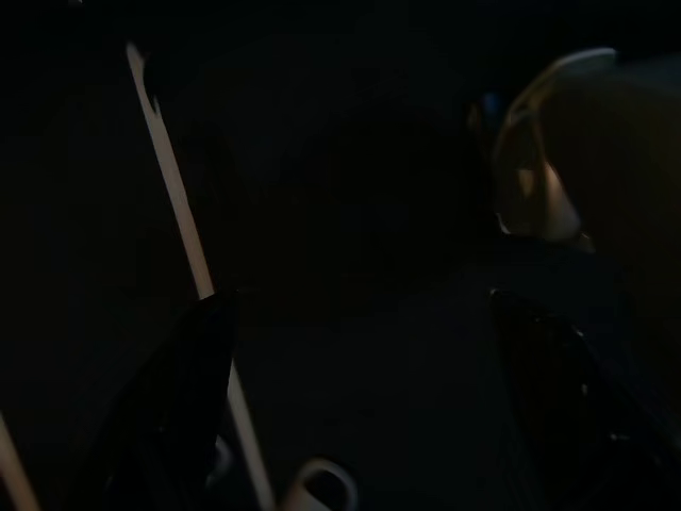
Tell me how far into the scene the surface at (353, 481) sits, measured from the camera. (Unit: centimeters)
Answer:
approximately 65.5 centimeters
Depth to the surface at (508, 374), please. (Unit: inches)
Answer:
approximately 3.9 inches
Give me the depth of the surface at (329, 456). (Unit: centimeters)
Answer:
approximately 65.6 centimeters
